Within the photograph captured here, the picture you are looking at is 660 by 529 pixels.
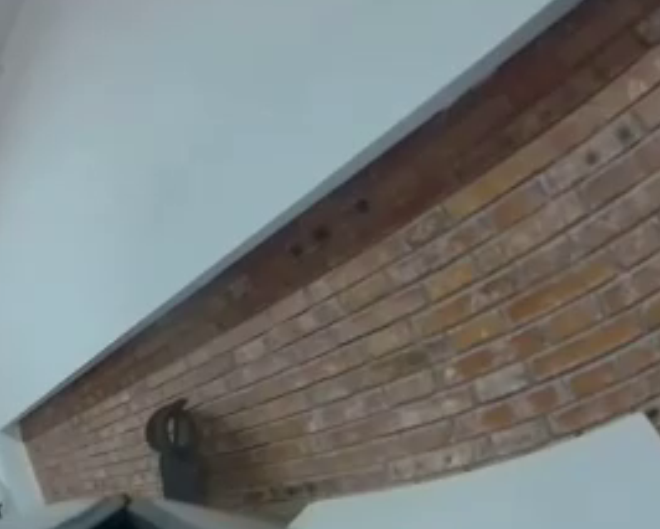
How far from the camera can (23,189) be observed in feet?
4.161

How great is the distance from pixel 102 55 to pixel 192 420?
1.258 meters

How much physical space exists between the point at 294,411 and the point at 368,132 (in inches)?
27.52

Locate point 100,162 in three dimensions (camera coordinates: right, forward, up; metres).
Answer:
(-0.706, 1.061, 0.362)

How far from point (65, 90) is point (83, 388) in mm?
1306

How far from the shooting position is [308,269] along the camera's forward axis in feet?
3.234

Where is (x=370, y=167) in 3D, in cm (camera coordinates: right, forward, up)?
(9.8, 92.2, 21.9)

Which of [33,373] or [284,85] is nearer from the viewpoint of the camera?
[284,85]

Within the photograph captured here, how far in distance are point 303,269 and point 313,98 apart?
0.404 meters

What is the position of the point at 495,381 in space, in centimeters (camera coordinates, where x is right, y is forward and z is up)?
(35.8, 82.7, -22.8)

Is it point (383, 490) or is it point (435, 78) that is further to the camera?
point (383, 490)

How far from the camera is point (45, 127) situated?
3.877 ft

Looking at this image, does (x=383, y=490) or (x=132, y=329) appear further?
(x=132, y=329)

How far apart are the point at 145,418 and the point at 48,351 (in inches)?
21.41

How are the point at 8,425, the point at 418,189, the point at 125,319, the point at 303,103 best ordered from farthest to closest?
the point at 8,425 > the point at 125,319 > the point at 418,189 > the point at 303,103

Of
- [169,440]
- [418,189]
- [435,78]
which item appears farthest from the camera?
[169,440]

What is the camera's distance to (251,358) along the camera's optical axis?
1.047 metres

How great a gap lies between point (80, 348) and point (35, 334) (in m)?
0.386

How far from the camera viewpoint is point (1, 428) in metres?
1.551

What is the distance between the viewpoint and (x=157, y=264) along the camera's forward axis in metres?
0.984

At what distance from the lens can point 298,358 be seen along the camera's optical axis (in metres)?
0.995

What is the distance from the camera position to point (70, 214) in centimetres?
113.0

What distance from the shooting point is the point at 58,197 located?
1160mm
